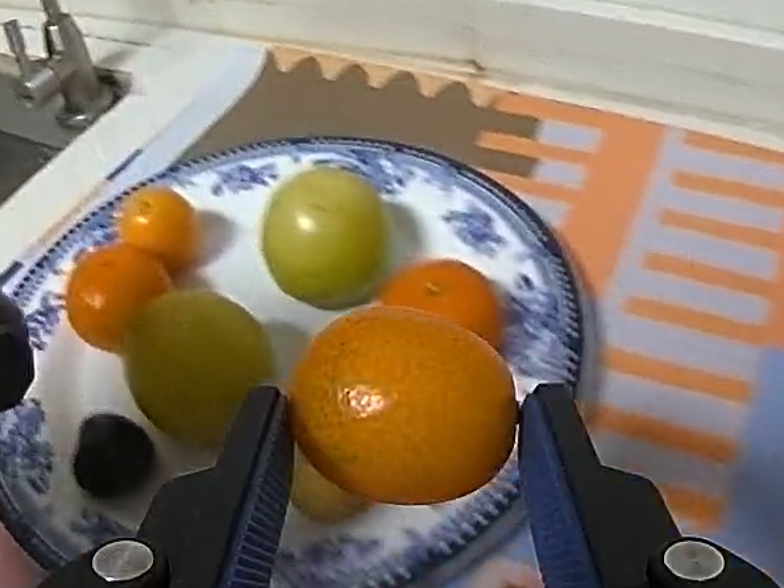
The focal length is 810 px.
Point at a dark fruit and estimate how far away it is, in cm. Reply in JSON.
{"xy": [117, 456], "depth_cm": 22.9}
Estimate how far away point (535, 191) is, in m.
0.334
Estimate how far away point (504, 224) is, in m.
0.305
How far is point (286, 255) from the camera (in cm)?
27.9
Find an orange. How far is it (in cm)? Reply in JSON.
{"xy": [403, 409], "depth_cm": 11.3}
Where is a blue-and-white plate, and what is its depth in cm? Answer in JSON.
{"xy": [447, 212], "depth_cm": 31.6}
